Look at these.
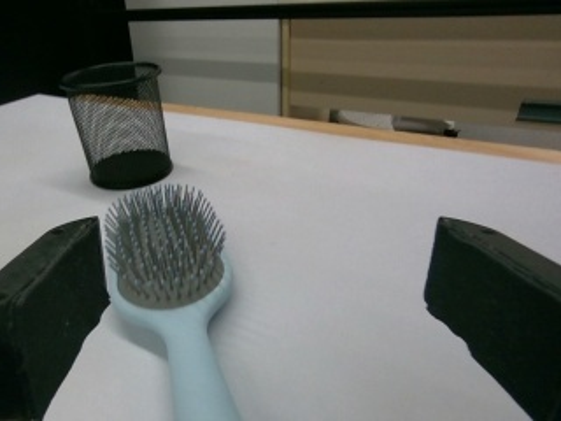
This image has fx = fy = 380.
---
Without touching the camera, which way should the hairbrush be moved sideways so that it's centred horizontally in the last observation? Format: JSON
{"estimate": "right"}
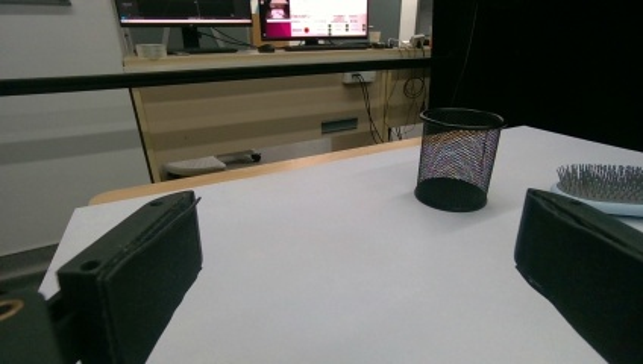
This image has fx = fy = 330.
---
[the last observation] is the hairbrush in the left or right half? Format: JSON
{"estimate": "right"}
